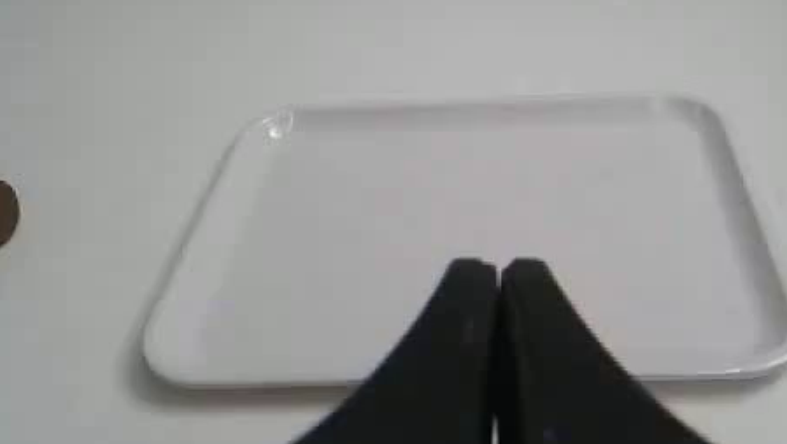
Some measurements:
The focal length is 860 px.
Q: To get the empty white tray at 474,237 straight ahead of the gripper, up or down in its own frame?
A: Down.
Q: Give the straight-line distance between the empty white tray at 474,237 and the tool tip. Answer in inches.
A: Approx. 11.2 inches.
